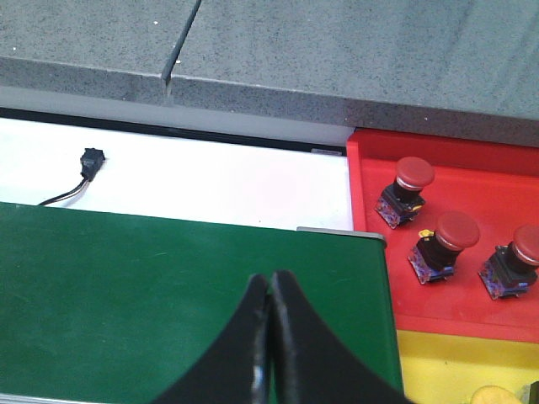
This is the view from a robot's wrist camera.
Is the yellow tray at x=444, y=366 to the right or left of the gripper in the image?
Right.
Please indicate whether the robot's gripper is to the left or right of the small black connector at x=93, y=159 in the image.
Right.
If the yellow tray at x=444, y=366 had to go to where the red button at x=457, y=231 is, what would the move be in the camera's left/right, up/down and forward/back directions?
Right: 0.5 inches, up: 4.6 inches and forward: 0.1 inches.
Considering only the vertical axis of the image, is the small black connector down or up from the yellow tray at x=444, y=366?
Up.
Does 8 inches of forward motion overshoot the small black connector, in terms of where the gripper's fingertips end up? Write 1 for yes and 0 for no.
0
